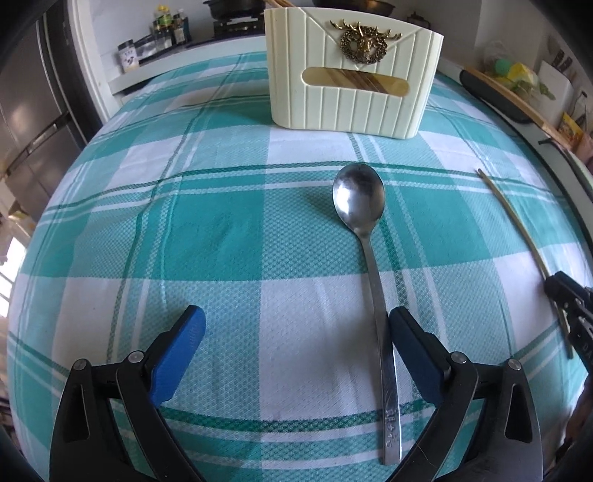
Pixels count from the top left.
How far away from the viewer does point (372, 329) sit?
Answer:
10.8 cm
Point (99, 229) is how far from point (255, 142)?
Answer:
16.4 cm
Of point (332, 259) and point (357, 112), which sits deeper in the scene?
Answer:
point (357, 112)
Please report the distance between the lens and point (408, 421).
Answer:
7.8 cm
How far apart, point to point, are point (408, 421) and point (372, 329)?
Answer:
5.6 cm
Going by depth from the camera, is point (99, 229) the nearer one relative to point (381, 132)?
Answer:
yep
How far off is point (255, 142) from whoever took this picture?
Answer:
19.5 cm
